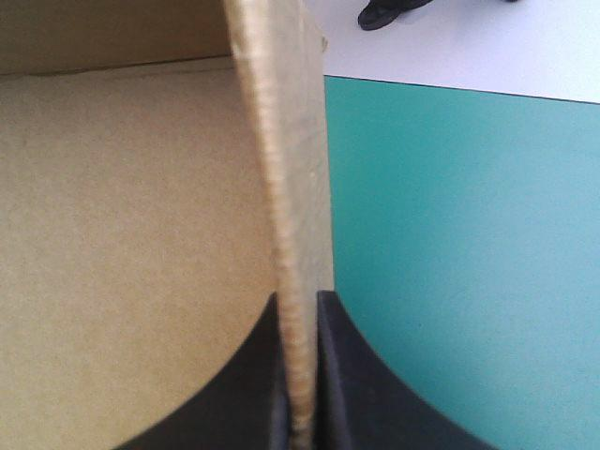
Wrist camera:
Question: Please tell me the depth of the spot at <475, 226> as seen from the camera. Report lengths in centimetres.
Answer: 42.5cm from the camera.

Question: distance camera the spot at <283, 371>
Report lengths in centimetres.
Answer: About 8.2cm.

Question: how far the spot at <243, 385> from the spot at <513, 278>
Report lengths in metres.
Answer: It's about 0.370m.

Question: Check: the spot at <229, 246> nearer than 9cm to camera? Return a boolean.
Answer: false

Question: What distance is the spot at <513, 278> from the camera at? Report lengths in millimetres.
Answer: Around 392mm.

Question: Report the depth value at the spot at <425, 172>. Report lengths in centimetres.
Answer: Looks like 47.0cm.

